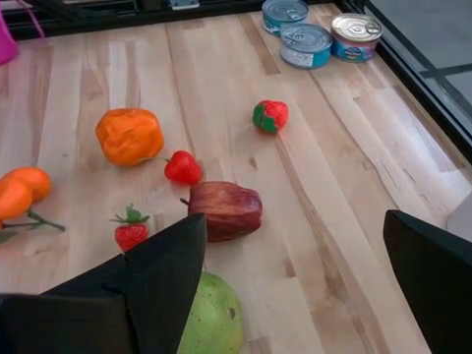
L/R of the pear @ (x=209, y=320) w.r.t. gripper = left
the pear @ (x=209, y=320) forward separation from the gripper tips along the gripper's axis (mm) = 87
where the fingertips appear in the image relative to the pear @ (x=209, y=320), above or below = above
